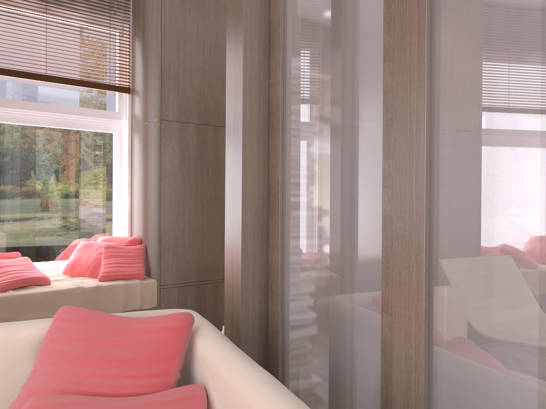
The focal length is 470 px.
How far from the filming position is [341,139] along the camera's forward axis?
4.38 feet

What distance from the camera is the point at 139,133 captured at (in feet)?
13.3

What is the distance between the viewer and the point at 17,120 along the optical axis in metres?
3.77

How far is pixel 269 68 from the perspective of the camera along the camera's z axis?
1781mm

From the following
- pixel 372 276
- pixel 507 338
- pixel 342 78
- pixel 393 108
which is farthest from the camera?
pixel 342 78

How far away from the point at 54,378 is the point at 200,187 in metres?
2.68

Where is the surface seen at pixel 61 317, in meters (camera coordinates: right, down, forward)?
(-0.68, 0.36, 1.52)

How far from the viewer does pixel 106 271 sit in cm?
365

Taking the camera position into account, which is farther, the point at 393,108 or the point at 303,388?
the point at 303,388

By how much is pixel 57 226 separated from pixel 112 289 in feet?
2.91

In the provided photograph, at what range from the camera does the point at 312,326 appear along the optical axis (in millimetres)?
1489

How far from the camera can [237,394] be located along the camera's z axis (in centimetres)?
108

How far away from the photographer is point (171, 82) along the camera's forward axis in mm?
3796

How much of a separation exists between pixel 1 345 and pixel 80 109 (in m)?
2.92

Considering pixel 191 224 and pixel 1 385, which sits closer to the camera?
pixel 1 385

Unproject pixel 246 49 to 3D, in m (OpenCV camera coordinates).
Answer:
(-0.10, -0.57, 1.74)

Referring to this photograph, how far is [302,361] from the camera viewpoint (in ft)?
5.09

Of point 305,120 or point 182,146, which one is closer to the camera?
point 305,120

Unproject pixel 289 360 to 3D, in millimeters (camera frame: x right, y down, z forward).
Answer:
(58, 541, 1639)

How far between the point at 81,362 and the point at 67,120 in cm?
309

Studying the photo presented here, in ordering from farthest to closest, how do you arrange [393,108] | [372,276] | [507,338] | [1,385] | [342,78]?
[1,385]
[342,78]
[372,276]
[393,108]
[507,338]

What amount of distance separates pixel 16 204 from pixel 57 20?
1546 millimetres

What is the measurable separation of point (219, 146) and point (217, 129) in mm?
146
